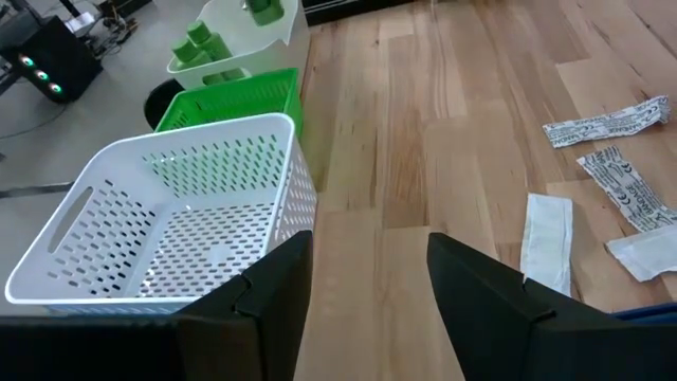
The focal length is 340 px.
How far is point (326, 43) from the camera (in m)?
0.482
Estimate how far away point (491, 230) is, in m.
0.251
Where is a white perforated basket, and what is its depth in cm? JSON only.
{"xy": [159, 212], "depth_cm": 34.7}
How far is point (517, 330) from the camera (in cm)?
6.1
